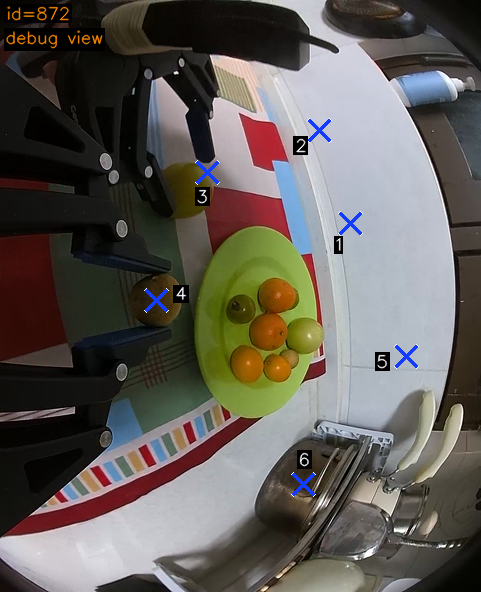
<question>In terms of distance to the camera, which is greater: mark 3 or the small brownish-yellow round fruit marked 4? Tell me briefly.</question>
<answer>Mark 3, by depth.</answer>
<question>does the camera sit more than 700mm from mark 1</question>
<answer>No</answer>
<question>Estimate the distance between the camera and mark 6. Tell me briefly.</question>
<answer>Roughly 236mm from the viewpoint.</answer>
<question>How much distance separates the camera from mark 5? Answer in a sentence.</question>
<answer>I'd estimate 267mm.</answer>
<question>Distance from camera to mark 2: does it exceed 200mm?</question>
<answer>Yes</answer>
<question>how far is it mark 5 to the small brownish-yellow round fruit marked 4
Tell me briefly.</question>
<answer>Best guess: 366mm.</answer>
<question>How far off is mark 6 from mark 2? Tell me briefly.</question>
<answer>Somewhere around 555mm.</answer>
